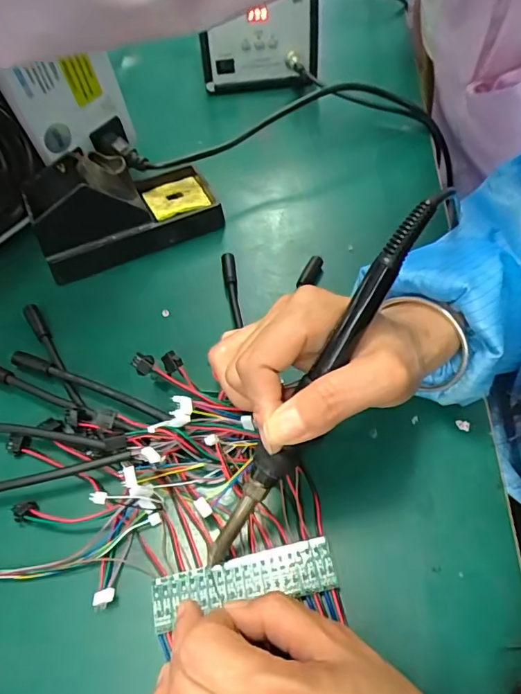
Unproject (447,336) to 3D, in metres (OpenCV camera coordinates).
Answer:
(0.104, -0.006, 0.267)

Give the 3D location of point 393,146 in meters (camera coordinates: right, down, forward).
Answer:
(0.137, -0.208, 0.500)

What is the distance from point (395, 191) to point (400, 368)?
12.64 inches

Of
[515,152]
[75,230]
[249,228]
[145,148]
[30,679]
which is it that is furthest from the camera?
[145,148]

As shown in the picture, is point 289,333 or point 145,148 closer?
point 289,333

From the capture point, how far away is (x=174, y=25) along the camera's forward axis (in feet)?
0.738

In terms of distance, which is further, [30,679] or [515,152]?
[515,152]

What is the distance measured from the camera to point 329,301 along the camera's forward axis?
22.8 centimetres

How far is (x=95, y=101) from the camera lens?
1.339 ft

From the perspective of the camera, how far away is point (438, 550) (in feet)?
0.858

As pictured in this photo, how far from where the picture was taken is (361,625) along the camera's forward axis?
9.84 inches

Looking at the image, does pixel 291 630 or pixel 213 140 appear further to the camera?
pixel 213 140

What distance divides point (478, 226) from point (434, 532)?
0.628ft

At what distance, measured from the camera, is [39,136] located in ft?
1.281

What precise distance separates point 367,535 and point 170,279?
243 millimetres

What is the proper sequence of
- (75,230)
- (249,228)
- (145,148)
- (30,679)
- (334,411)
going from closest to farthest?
(334,411), (30,679), (75,230), (249,228), (145,148)

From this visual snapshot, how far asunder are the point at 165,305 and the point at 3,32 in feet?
0.652

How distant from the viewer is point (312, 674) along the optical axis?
18.2 centimetres

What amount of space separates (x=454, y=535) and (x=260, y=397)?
13.9 cm

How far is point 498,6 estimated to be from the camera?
46.4 centimetres

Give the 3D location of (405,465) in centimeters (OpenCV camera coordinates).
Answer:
(8.7, 7.1, 29.0)

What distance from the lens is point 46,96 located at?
37.6 cm

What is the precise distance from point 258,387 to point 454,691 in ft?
0.554
